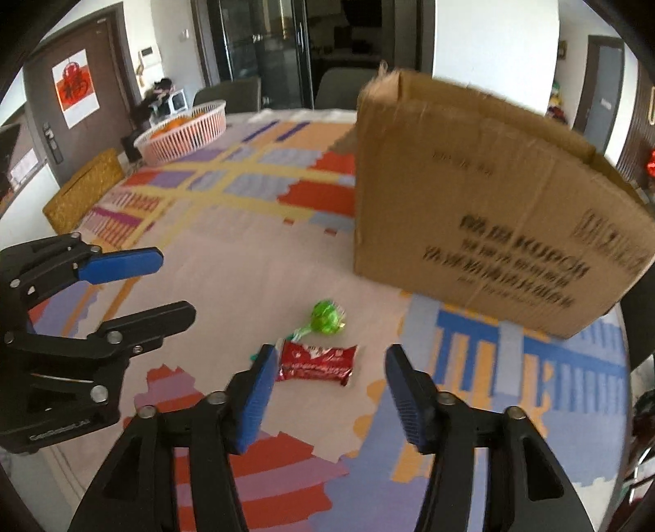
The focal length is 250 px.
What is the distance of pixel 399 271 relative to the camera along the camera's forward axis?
0.622 ft

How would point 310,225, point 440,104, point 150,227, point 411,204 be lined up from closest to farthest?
point 411,204 < point 440,104 < point 310,225 < point 150,227

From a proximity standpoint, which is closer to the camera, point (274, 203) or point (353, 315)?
point (353, 315)

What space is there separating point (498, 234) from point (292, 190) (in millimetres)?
252

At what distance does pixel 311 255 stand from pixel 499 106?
23.9cm

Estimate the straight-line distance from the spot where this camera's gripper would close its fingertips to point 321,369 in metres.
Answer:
0.034

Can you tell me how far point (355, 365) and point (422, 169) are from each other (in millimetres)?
135

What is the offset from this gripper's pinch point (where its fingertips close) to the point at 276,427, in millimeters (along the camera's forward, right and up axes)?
(18, -39, -62)

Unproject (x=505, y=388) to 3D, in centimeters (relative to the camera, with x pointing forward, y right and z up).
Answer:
(14.9, 13.6, -8.3)

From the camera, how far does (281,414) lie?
0.154 metres

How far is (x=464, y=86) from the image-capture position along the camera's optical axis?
0.511 ft

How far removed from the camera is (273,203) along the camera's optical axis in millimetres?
294

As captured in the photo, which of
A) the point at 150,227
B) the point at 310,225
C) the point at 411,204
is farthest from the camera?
the point at 150,227

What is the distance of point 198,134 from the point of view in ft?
1.412

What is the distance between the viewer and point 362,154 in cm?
12.3

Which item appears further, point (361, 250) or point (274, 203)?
point (274, 203)

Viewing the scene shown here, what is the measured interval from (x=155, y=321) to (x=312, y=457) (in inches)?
4.92

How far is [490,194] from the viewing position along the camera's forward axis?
0.350 ft

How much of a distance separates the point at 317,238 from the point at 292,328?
100 mm

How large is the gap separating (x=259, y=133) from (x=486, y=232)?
51.7 cm

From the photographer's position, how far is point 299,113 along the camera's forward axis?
54.3cm

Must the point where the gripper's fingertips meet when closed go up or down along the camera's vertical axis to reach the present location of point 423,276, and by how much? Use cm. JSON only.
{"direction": "up", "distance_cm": 4.1}

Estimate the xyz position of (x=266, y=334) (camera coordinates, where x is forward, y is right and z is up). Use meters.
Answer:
(0.191, -0.051, -0.041)

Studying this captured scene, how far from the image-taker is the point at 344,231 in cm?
25.5

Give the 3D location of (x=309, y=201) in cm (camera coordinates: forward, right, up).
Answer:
(29.0, -2.6, 9.6)

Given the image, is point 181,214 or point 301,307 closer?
point 301,307

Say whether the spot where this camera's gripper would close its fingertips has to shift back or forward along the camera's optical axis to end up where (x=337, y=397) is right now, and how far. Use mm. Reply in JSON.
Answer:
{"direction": "forward", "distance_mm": 30}
